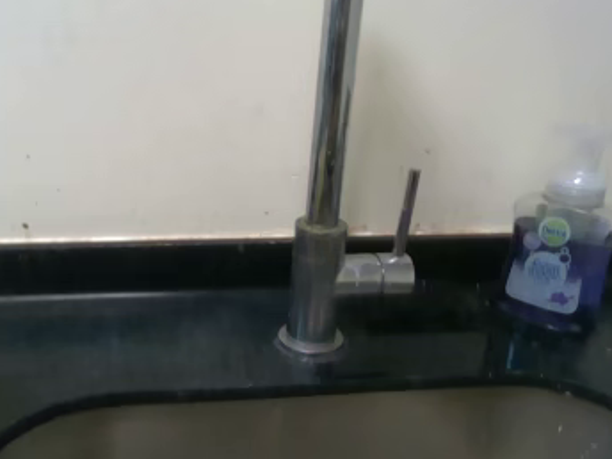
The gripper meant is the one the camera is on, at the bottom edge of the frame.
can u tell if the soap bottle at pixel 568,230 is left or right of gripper Right.
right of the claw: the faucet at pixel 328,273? Yes.
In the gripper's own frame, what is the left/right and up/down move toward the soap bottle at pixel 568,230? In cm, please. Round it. Right by 25 cm; down by 11 cm.
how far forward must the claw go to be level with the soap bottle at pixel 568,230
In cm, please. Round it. 35 cm.
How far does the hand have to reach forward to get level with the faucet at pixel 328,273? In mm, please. 289 mm.
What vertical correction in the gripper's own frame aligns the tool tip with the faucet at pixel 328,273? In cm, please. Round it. Down by 12 cm.
